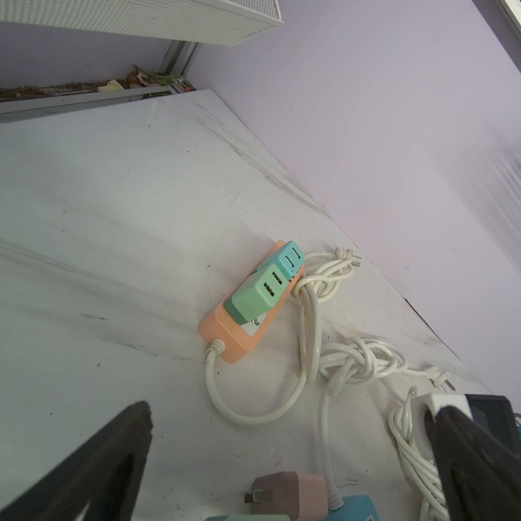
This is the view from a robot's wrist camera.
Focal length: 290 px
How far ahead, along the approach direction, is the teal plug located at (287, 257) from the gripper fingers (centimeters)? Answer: About 19.8 centimeters.
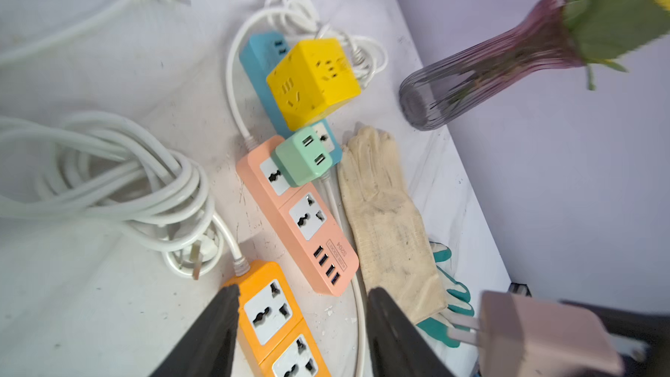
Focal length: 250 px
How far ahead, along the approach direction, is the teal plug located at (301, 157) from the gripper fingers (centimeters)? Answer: About 12.7 centimeters.
